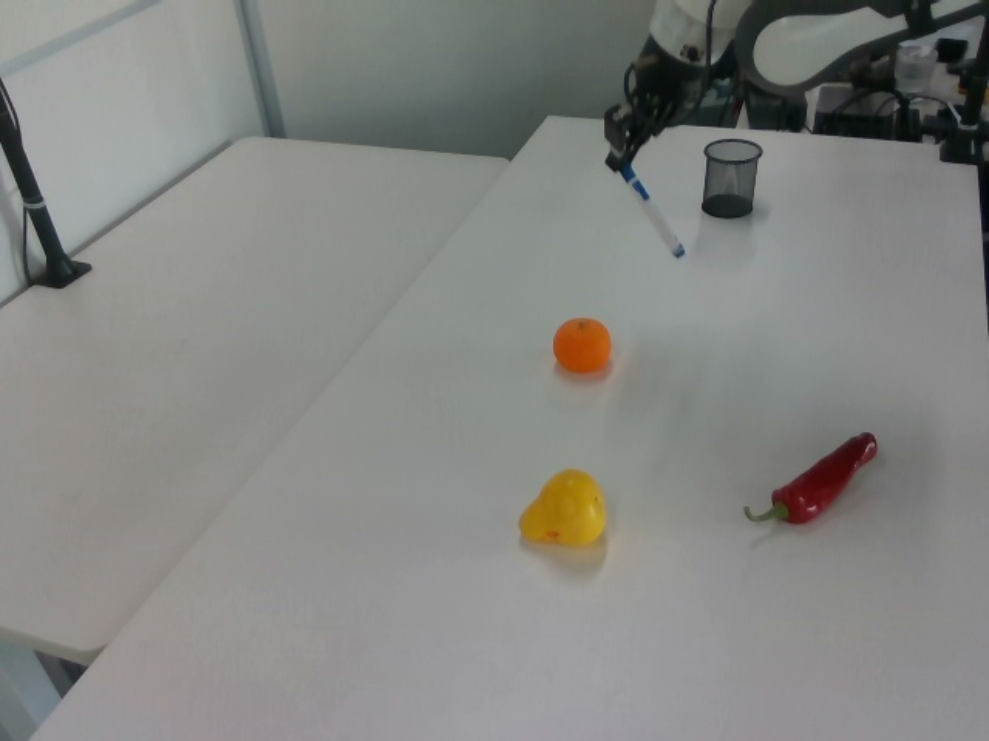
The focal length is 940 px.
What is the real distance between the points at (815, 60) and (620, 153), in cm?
30.8
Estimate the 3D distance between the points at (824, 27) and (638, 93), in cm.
24.9
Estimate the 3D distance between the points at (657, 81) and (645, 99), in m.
0.029
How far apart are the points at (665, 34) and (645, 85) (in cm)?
6.7
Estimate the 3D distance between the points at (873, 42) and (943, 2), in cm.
6.3
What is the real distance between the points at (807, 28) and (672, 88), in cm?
20.5
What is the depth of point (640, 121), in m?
1.097
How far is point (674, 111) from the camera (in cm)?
113.8
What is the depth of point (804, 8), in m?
0.855
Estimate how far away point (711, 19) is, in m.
0.966
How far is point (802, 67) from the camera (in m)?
0.877
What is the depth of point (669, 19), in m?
0.987
